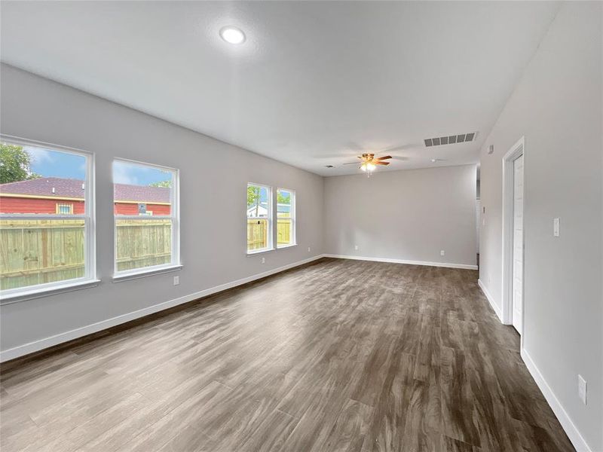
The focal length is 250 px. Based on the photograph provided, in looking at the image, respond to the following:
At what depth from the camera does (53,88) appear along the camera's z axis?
2.53 m

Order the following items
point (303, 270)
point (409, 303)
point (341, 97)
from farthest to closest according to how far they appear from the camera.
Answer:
point (303, 270) → point (409, 303) → point (341, 97)

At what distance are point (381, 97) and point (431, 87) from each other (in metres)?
0.50

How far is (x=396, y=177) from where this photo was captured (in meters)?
7.27

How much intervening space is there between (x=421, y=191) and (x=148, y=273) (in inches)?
264

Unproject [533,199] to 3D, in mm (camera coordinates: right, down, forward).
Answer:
(1936, -223, 2080)

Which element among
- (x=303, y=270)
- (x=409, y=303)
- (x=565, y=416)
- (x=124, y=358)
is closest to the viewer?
(x=565, y=416)

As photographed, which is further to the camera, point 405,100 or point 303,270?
point 303,270

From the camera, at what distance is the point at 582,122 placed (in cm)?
140

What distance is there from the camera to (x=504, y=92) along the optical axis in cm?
269

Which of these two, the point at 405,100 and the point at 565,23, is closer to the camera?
the point at 565,23

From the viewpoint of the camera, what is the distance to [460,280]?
5262 millimetres

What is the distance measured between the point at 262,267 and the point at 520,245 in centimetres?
438

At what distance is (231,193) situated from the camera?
184 inches

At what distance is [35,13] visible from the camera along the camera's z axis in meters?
1.70

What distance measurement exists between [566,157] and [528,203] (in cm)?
73

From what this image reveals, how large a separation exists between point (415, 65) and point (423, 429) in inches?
110

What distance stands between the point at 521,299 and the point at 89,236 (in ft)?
15.0

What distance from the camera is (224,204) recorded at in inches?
179

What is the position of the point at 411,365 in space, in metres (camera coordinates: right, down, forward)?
(0.99, 1.26, 2.24)

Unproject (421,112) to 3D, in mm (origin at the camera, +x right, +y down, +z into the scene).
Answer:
(1551, -1463, 3213)

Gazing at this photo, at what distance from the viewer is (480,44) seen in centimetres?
196

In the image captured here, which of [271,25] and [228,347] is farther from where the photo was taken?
[228,347]
